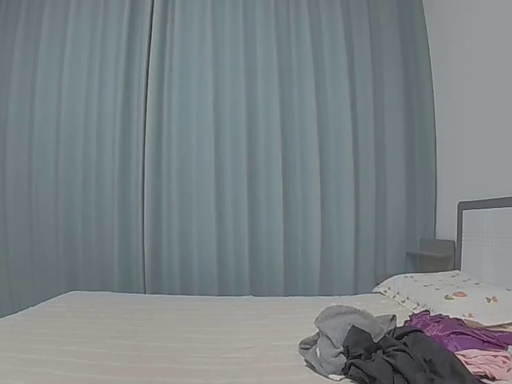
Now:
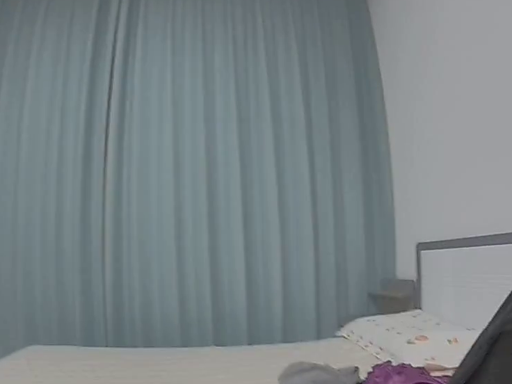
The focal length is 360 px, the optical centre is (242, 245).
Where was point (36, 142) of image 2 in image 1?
[76, 95]
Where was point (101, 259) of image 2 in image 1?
[140, 208]
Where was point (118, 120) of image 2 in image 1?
[158, 71]
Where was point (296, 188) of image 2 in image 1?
[337, 141]
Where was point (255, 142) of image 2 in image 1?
[296, 93]
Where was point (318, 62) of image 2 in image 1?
[361, 14]
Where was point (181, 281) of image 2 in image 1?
[220, 231]
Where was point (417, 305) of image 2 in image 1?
[456, 264]
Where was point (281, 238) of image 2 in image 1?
[320, 192]
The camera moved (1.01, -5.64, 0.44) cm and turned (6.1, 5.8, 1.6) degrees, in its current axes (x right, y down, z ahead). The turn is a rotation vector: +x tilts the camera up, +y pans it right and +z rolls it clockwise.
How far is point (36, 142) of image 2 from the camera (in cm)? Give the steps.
Match in image 1: (76, 95)
Lens distortion: too large to triangulate
Estimated depth ~ 192.3 cm
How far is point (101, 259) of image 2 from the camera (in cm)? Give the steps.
Match in image 1: (140, 208)
Lens distortion: too large to triangulate
Estimated depth ~ 191.8 cm
